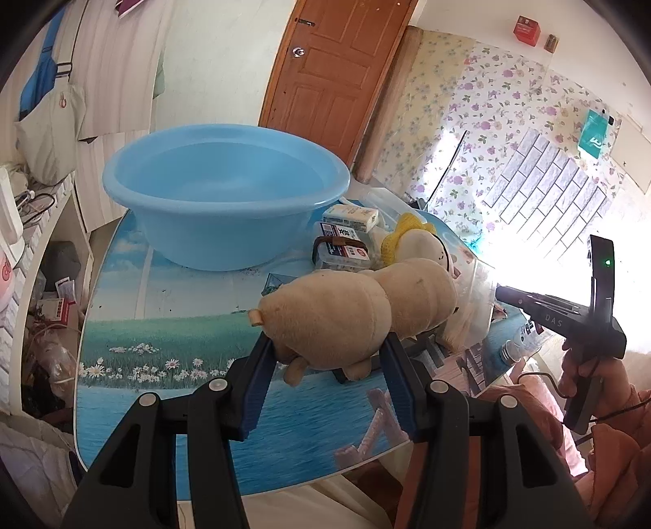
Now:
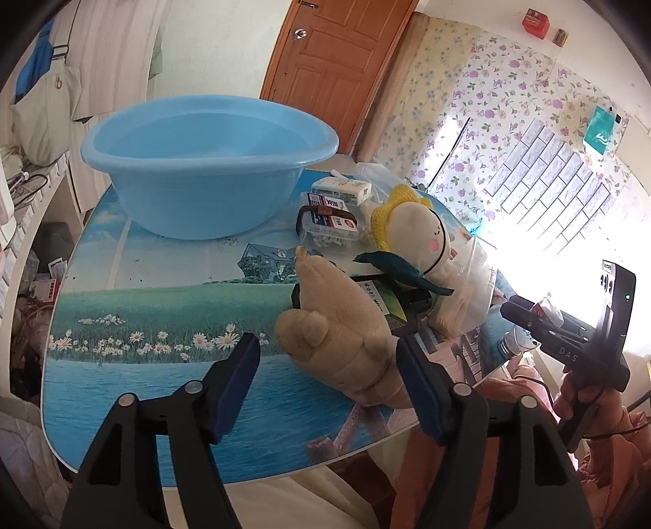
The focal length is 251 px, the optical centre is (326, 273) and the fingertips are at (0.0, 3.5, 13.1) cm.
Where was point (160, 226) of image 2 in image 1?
[183, 257]
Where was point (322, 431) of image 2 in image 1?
[347, 440]
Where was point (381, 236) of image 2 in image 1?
[391, 263]
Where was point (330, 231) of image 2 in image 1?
[345, 261]
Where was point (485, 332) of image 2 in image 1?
[487, 344]
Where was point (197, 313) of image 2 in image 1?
[228, 341]
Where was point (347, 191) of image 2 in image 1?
[357, 220]
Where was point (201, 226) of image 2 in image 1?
[224, 258]
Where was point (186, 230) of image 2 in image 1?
[209, 261]
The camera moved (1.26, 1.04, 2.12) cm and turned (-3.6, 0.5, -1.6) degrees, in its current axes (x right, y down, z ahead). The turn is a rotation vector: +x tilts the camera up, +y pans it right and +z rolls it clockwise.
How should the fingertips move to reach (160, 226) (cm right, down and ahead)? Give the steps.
Match in image 1: (183, 257)
Lens distortion: too large to triangulate
Depth ~ 16.8 cm
Right of the camera ~ -13.5 cm
Down from the camera ~ -3.8 cm
From the fingertips = (right, down, depth) - fingertips = (-13.5, -3.8, 16.8) - (0.0, 3.5, 13.1) = (-13.5, -7.3, 3.7) cm
Between the fingers? no
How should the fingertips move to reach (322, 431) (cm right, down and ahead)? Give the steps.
Match in image 1: (347, 440)
Lens distortion: too large to triangulate
Depth ~ 13.0 cm
Right of the camera ~ -0.3 cm
Down from the camera ~ 9.6 cm
From the fingertips = (right, down, depth) - fingertips = (-0.3, 9.6, 13.0) - (0.0, 3.5, 13.1) = (-0.3, 6.1, -0.1) cm
Between the fingers? no
